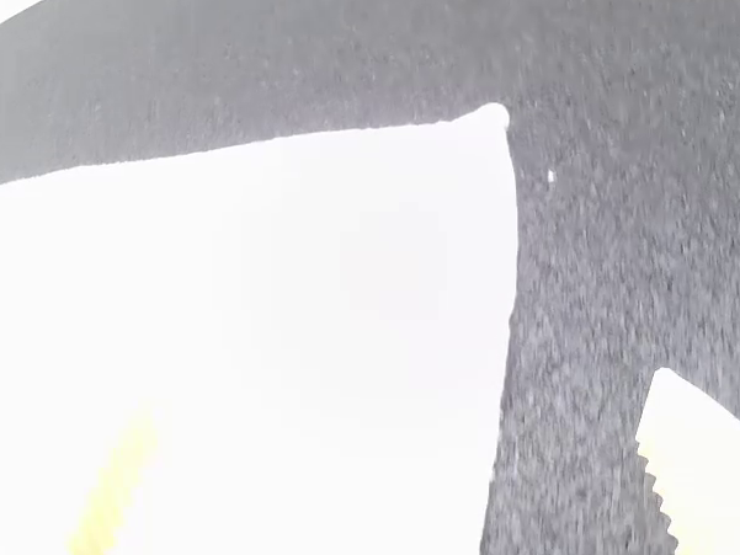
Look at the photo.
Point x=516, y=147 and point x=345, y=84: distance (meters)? Estimated: 0.09 meters.
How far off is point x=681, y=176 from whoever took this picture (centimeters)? Close to 21 centimeters.
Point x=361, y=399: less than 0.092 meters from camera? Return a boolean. False
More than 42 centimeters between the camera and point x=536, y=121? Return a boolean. False
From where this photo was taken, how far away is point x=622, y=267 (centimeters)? That's 20 centimeters.
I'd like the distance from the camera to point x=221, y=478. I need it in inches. The depth is 8 inches.
